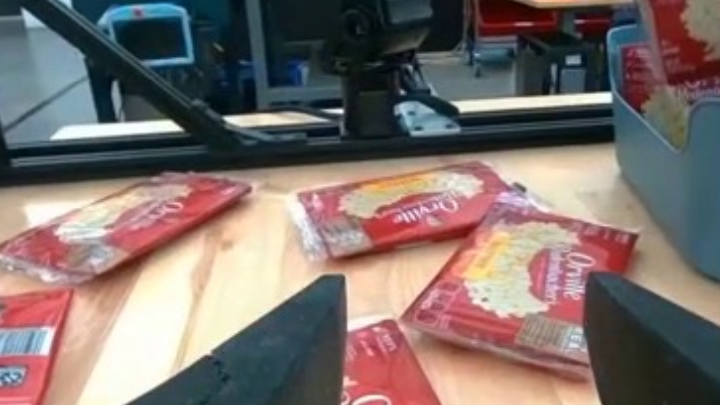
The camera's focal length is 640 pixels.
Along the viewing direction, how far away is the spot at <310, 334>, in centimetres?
8.1 centimetres.
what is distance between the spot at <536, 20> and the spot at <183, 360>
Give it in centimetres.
323.6 centimetres.
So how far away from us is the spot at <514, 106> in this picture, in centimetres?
73.0 centimetres.
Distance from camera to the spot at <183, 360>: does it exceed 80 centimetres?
No.
